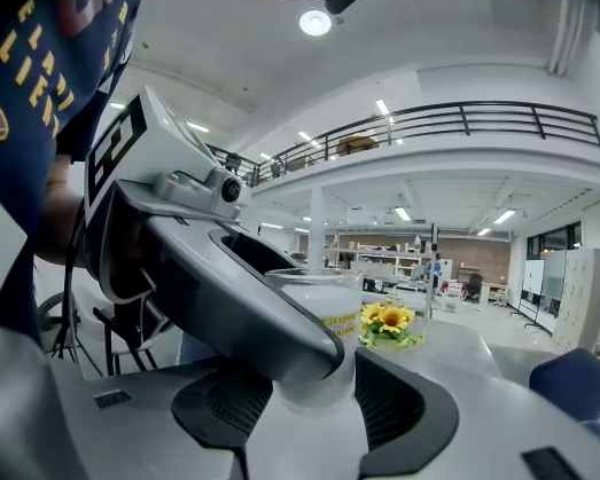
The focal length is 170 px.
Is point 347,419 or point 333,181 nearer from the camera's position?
point 347,419

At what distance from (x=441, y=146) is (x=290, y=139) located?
18.600 ft

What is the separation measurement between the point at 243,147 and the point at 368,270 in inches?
245.44

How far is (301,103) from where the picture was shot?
4108 millimetres

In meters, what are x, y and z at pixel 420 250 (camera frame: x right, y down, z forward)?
(1.798, 0.115, 2.247)

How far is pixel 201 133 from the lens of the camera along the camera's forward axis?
617.3cm

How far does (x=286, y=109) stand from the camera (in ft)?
14.59

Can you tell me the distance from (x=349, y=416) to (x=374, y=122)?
13.728 ft

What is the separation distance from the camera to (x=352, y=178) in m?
2.84

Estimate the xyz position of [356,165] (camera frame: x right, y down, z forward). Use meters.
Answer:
(0.936, -1.293, 2.794)

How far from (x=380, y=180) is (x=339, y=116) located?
12.030 feet

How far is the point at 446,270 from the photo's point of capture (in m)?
5.14

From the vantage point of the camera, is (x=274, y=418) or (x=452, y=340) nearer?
(x=274, y=418)

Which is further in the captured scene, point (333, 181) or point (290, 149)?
point (290, 149)

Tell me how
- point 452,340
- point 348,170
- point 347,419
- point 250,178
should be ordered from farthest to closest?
point 250,178, point 348,170, point 452,340, point 347,419

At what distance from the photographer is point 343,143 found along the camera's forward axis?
329.3 centimetres

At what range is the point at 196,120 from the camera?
548.1 centimetres

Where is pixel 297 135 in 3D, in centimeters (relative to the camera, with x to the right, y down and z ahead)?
(-12.7, -391.6, 610.5)

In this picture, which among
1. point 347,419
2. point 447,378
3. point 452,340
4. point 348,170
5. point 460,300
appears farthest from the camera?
point 460,300

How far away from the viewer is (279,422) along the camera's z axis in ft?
0.67

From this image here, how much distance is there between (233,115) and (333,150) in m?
4.29

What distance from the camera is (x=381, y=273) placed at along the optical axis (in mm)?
2560

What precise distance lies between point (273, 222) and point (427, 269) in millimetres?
5068
